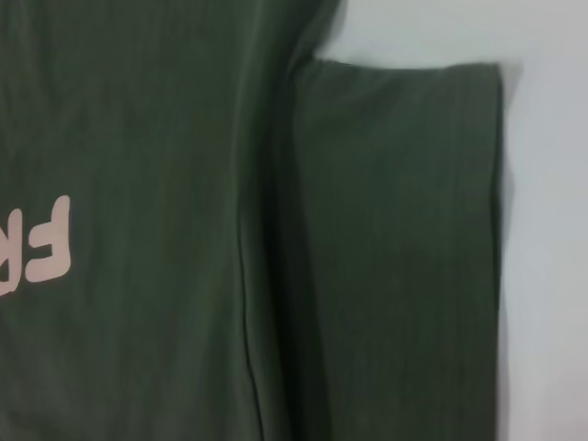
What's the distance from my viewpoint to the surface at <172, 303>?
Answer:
The surface at <172, 303> is at a depth of 31.8cm.
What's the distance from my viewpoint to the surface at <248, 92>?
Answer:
The surface at <248, 92> is at a depth of 32.5cm.
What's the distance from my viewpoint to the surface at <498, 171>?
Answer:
The surface at <498, 171> is at a depth of 26.4cm.
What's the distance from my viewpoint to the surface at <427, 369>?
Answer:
The surface at <427, 369> is at a depth of 25.5cm.
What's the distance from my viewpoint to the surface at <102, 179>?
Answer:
The surface at <102, 179> is at a depth of 36.3cm.
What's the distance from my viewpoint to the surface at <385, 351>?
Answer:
The surface at <385, 351> is at a depth of 26.4cm.
